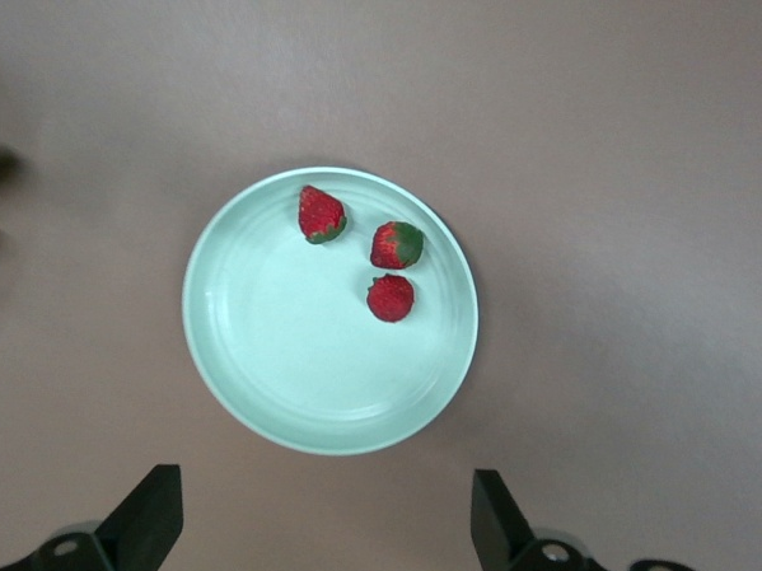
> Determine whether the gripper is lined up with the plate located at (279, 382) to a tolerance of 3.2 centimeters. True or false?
False
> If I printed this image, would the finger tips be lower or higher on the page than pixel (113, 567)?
Higher
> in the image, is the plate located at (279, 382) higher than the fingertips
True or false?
True
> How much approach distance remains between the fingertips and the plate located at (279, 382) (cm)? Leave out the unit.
20.1
